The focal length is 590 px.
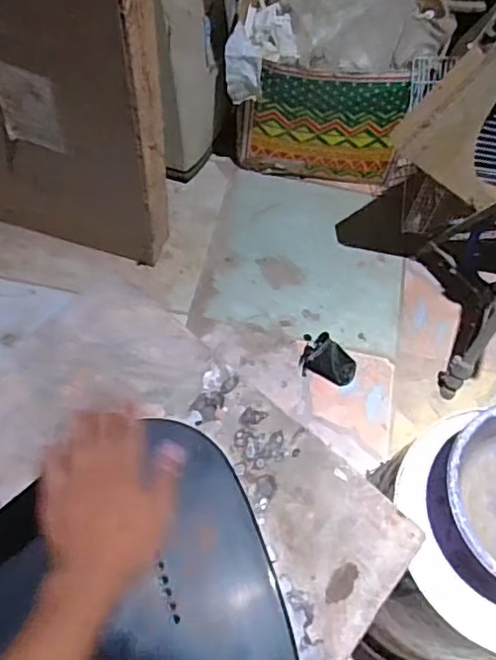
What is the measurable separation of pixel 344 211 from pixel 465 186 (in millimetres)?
340

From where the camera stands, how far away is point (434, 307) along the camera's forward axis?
1174 mm

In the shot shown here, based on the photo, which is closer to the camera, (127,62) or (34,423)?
(34,423)

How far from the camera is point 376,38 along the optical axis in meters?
1.09

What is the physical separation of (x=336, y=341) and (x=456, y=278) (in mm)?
271

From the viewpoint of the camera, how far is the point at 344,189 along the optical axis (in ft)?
4.32

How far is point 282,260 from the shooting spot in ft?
3.95

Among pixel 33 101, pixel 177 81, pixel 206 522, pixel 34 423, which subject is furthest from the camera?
pixel 177 81

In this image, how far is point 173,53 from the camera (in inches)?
39.58

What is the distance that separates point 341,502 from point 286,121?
0.80m

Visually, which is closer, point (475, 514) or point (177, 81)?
point (475, 514)

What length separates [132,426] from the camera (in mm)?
545

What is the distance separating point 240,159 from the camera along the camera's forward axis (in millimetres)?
1285

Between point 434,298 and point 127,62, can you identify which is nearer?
point 127,62

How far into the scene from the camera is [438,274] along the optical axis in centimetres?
118.2

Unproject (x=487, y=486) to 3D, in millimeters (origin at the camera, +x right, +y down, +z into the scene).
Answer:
(272, 177, 676)

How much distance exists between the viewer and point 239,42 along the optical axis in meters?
1.05

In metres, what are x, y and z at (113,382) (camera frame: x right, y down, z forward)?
(-0.142, 0.055, 0.629)

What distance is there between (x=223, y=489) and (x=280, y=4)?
1015mm

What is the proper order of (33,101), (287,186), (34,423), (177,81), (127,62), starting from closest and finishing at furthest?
(34,423)
(127,62)
(33,101)
(177,81)
(287,186)

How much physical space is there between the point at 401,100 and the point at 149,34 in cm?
51.5

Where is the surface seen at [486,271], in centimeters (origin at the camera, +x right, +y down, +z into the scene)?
(49.9, -12.3, 123.1)

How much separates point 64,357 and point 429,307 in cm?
77.3
